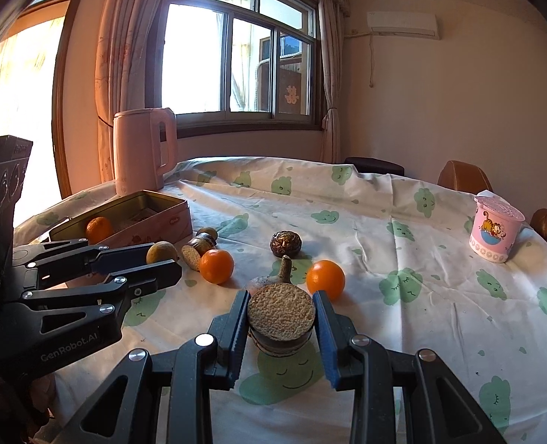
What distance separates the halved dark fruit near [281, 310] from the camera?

Around 0.103m.

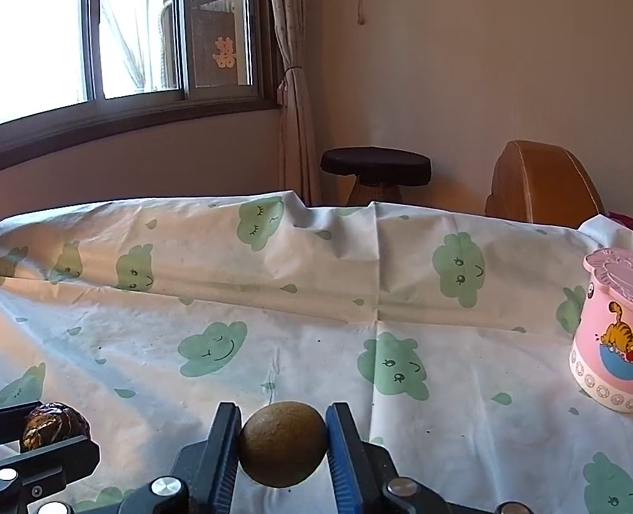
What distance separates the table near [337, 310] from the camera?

Around 0.292m.

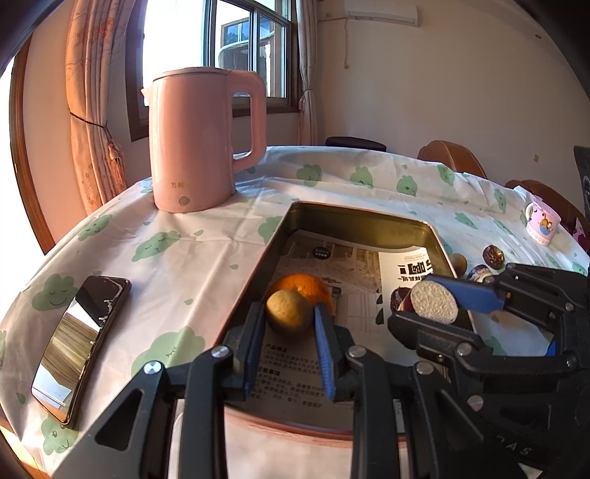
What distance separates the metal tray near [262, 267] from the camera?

Around 0.156m.

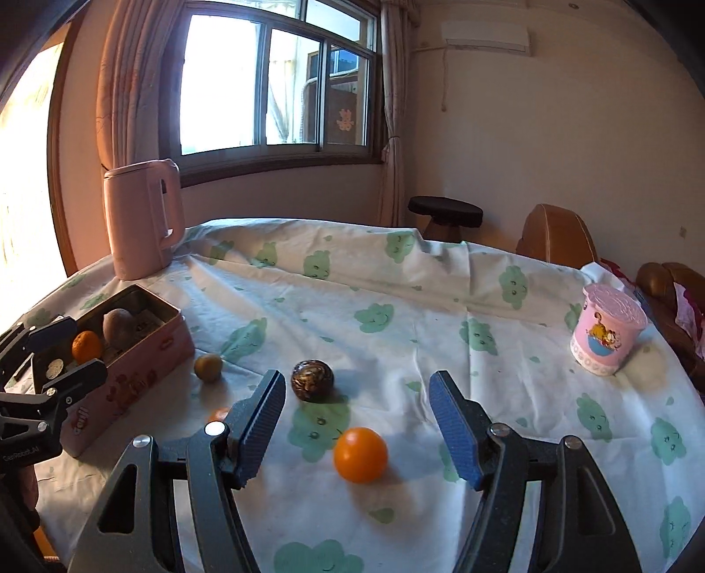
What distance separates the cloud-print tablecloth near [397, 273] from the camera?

Around 0.368m.

